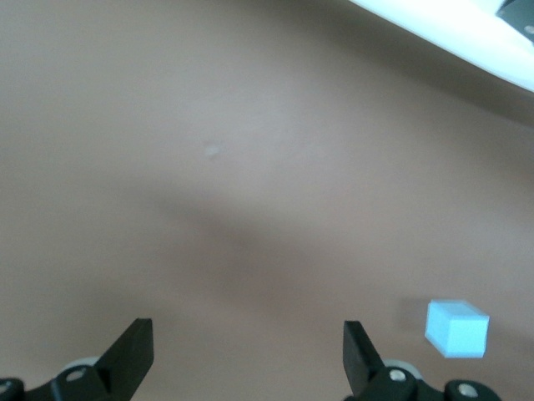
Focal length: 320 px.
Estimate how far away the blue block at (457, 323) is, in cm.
50.0
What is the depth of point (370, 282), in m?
0.53
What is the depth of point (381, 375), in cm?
10.8
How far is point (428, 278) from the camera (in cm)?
53.4
